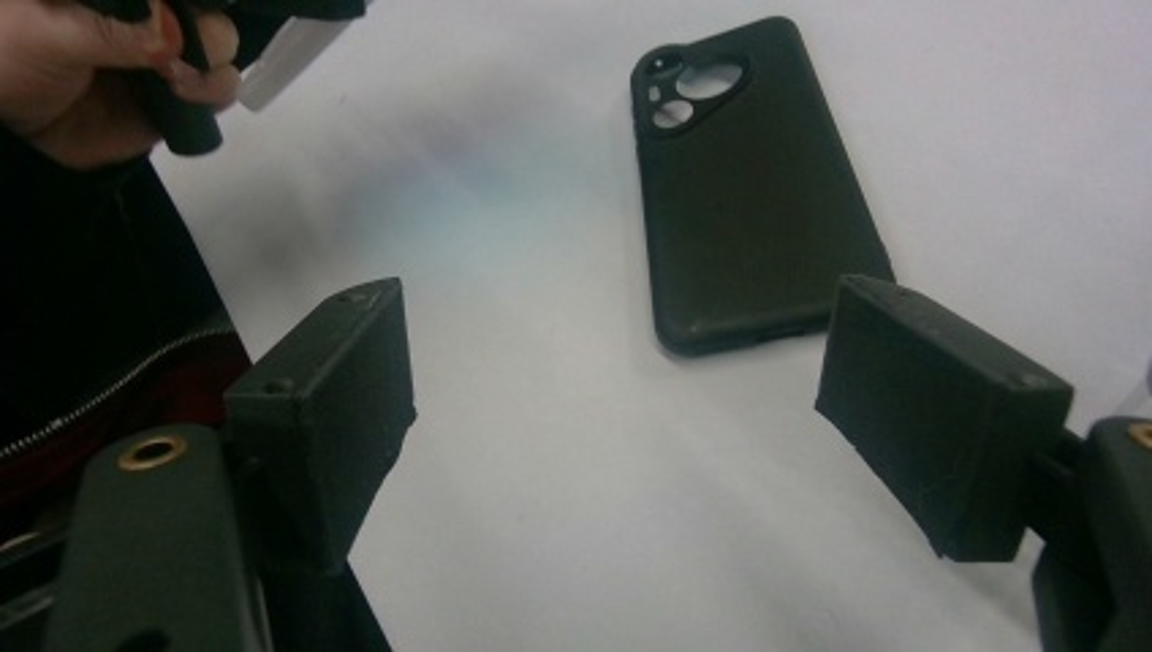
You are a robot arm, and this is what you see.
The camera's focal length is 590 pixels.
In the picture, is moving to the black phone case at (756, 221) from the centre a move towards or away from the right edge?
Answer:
Towards
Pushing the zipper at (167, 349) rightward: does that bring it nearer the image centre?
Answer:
Yes
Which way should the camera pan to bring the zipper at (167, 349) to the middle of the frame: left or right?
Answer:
Left
